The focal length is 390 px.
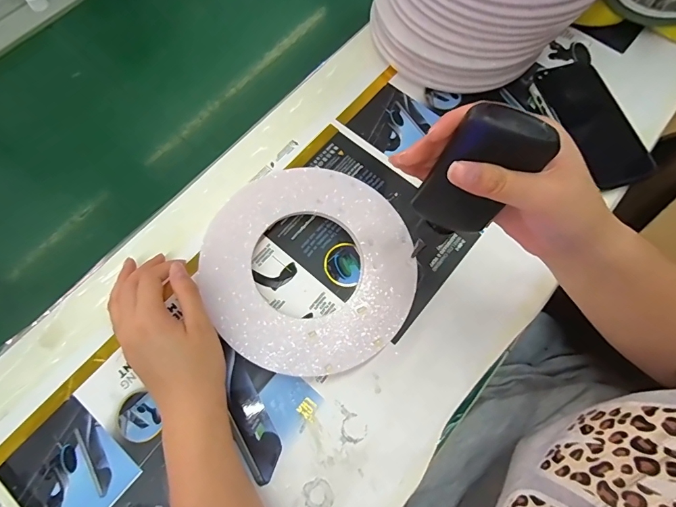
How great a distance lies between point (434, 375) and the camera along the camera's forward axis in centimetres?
35.7

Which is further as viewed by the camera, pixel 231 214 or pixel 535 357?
pixel 535 357

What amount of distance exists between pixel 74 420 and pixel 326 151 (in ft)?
1.129

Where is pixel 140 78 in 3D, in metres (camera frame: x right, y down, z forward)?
(-0.303, -0.269, 0.572)

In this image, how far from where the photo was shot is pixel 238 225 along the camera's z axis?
360 millimetres

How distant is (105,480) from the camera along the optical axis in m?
0.303

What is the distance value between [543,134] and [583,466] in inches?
8.35

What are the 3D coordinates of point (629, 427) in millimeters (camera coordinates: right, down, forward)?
(185, 111, 265)

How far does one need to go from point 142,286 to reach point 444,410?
0.275 m

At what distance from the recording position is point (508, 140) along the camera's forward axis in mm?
228

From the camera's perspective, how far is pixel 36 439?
0.304m

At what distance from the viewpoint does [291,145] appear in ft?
1.361

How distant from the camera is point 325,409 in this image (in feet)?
1.087

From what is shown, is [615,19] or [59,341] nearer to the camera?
[59,341]

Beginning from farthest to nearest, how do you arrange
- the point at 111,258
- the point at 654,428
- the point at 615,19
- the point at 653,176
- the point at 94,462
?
the point at 615,19
the point at 653,176
the point at 111,258
the point at 94,462
the point at 654,428

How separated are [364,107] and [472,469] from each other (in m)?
0.395

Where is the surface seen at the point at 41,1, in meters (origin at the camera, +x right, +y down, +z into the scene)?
(-0.368, -0.312, 0.452)

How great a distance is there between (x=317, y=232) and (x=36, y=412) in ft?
0.965

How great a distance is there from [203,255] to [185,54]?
0.460 m

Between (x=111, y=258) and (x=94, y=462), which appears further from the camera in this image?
(x=111, y=258)

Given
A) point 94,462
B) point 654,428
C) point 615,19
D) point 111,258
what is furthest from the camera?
point 615,19

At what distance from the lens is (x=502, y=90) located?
1.481 ft

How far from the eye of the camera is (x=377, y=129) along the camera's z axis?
430mm
